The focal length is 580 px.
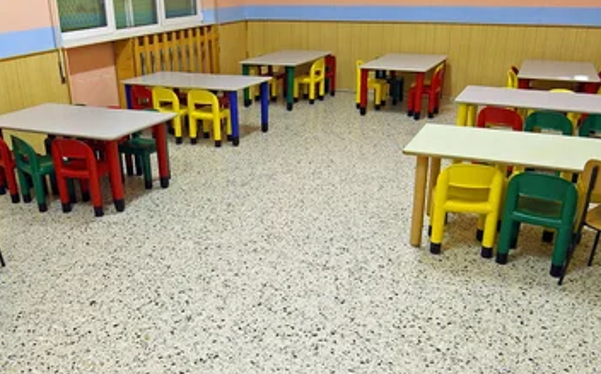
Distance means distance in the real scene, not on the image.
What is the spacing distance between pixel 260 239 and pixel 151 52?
12.4ft

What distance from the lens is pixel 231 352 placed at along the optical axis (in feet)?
8.81

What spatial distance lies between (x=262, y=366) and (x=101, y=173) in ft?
7.30

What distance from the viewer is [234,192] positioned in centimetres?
468

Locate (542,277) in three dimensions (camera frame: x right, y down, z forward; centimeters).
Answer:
(135, 51, 343)

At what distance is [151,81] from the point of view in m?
6.00

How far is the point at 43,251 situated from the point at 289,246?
1612 mm

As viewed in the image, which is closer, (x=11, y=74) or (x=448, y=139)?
(x=448, y=139)

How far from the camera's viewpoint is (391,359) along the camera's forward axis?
2677 millimetres

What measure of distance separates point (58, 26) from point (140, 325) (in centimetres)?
370

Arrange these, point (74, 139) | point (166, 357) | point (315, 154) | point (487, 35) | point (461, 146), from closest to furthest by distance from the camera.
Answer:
point (166, 357) < point (461, 146) < point (74, 139) < point (315, 154) < point (487, 35)

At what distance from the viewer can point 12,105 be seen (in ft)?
16.6

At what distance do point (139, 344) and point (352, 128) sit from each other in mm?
4292

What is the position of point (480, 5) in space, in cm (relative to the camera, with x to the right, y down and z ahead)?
(219, -223, 750)

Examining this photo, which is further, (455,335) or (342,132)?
(342,132)

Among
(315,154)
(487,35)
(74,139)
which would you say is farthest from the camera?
(487,35)

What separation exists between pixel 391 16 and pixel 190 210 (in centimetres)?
482

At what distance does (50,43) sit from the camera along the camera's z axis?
534cm

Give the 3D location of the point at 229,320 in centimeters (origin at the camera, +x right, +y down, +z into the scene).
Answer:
(-37, 69, 294)

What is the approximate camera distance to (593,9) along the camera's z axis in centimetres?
709

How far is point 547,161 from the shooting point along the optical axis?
3340 mm

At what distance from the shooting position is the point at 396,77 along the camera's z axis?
7655mm

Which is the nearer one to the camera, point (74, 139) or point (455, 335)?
point (455, 335)
